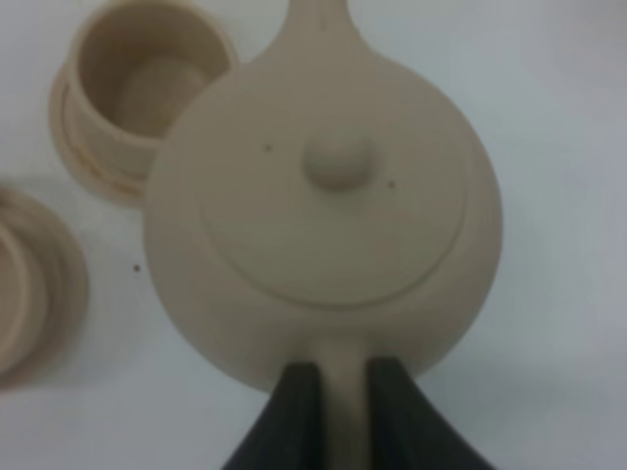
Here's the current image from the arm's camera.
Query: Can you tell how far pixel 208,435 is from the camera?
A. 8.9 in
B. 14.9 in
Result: A
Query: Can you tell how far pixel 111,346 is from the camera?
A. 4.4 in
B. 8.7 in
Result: B
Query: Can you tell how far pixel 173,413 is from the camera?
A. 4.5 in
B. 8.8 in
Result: B
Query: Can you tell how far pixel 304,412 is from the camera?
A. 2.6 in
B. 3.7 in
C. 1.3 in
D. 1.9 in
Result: B
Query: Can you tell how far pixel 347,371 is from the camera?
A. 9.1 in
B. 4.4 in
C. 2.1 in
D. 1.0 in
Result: B
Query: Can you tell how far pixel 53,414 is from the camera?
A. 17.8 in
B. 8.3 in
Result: B
